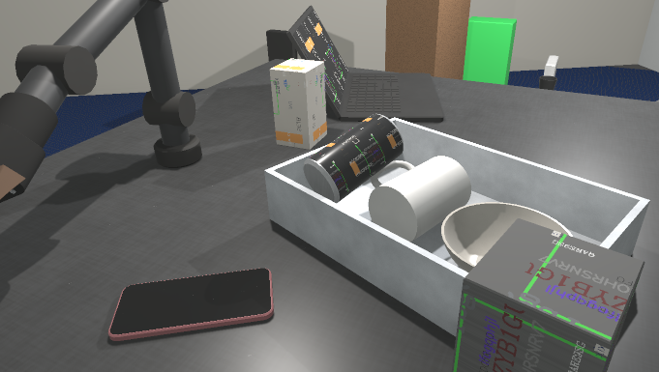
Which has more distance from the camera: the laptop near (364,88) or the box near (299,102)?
the laptop
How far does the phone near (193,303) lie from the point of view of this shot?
0.508m
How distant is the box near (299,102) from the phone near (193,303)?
0.416m
